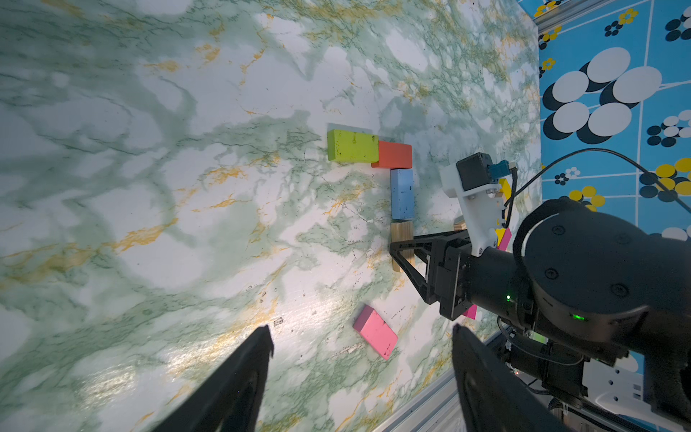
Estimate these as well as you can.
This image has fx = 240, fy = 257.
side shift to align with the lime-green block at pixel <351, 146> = left: 0.005 m
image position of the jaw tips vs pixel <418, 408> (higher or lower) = higher
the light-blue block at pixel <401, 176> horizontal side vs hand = right
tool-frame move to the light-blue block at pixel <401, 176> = right: 0.059 m / down: 0.024 m / forward: 0.231 m
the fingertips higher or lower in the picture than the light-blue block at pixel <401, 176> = lower
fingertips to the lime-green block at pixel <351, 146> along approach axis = 0.199 m
